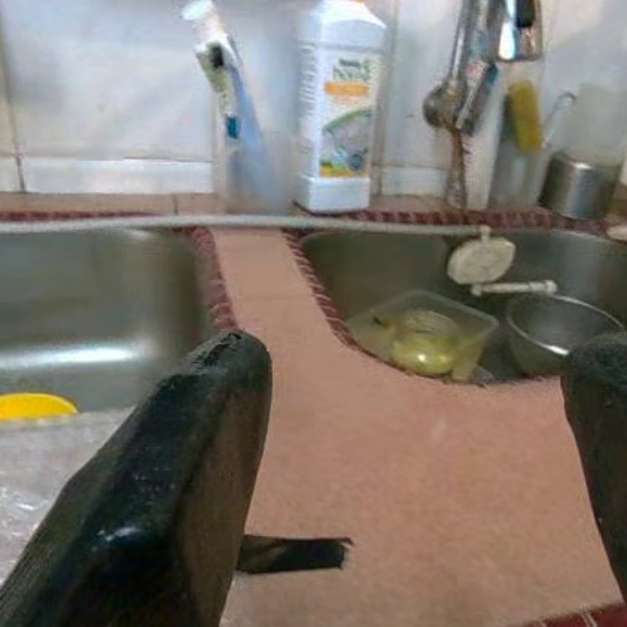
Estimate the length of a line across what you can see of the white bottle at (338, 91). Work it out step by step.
Physical span ≈ 7.8 cm
Edge pixels: (299, 91), (376, 91)
Span in the image = 376 - 299 = 77 px
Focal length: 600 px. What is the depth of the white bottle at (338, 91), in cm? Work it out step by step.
Distance = focal length × physical span / span in the image = 600 × 7.8 / 77 = 60.8 cm
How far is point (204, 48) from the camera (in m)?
0.509
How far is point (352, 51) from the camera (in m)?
0.573
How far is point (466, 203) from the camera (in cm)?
69.4
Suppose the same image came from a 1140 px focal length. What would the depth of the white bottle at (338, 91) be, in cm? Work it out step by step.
Distance = focal length × physical span / span in the image = 1140 × 7.8 / 77 = 115.5 cm
